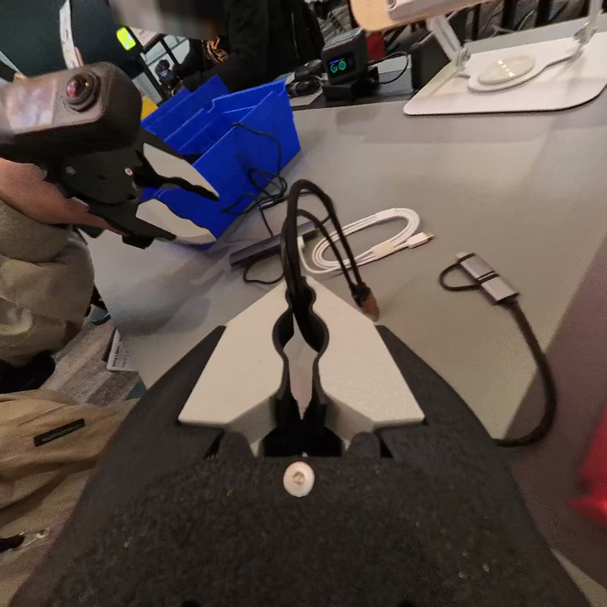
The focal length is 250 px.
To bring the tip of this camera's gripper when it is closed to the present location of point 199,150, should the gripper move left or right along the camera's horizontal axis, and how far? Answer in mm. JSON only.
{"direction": "left", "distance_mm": 213}

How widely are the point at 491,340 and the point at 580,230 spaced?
121 millimetres

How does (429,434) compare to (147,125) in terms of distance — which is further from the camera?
(147,125)

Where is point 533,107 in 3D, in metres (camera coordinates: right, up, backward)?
(0.267, 0.227, -0.296)

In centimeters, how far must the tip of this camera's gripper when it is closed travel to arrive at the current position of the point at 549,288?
18.7

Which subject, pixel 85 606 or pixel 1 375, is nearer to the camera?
pixel 85 606

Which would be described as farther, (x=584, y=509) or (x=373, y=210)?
(x=373, y=210)

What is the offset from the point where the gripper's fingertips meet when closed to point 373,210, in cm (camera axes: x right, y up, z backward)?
(8.6, 9.9, -15.8)

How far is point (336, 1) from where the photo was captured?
10.781 ft

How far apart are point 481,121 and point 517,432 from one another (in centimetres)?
36.8

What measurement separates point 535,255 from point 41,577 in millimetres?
295

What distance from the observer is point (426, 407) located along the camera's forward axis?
0.067 meters

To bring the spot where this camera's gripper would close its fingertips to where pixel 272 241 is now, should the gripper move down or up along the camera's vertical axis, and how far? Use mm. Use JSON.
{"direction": "up", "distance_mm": 64}

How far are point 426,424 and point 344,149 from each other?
0.456 metres

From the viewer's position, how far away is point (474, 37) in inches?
55.48

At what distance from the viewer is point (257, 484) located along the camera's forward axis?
1.92 inches

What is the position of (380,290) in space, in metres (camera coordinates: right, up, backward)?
(0.074, 0.013, -0.244)

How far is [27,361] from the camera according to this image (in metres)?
0.331

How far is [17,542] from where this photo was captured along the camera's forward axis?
18.9 centimetres

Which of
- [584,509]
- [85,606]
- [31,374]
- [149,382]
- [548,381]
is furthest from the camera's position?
[31,374]

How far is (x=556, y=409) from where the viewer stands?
151 mm

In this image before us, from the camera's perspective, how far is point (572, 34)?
35.1 centimetres

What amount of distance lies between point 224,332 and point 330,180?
35.6 cm

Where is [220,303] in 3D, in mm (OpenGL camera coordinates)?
(-104, -1, -321)

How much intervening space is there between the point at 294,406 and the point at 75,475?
234 millimetres

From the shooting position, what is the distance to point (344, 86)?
1.632 feet

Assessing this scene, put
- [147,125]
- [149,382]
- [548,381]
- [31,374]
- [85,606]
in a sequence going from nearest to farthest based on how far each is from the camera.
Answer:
[85,606], [548,381], [149,382], [31,374], [147,125]
